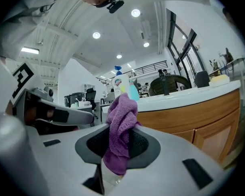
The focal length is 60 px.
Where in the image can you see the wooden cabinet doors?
(201, 126)

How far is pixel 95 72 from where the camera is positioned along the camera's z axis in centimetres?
570.1

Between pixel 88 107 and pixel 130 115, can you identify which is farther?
pixel 88 107

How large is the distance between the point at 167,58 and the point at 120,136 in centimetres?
676.0

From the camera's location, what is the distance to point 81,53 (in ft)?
12.151

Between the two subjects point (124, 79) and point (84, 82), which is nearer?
point (124, 79)

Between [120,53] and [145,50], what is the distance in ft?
7.794

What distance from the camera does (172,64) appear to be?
148.37 inches

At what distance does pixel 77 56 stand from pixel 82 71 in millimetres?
2153

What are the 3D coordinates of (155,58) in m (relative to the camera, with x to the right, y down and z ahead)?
(3.315, -3.851, 4.965)

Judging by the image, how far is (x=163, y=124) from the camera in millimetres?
146

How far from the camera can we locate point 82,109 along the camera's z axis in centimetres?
73.7

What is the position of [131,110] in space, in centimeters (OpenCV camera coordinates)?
(1.3, 1.8, 9.1)

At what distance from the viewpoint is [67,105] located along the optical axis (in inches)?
75.70

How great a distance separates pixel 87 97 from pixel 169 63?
656.5 cm

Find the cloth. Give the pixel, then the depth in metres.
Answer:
[121, 126], 0.076 metres

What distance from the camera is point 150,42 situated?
3837 mm

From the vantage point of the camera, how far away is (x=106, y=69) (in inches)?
241.44

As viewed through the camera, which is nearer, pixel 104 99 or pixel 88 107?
pixel 88 107
